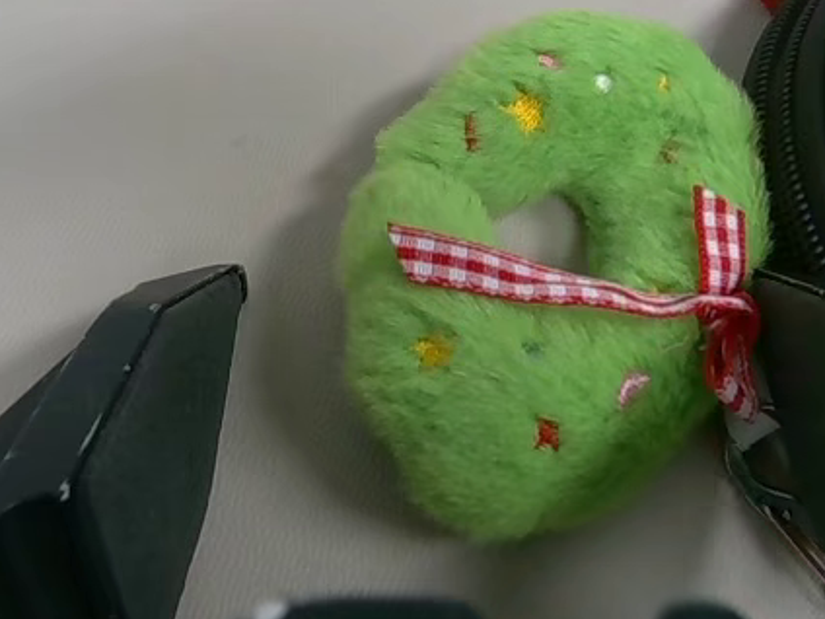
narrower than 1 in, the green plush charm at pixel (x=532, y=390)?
No

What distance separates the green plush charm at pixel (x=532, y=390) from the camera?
About 3.5 in from the camera.

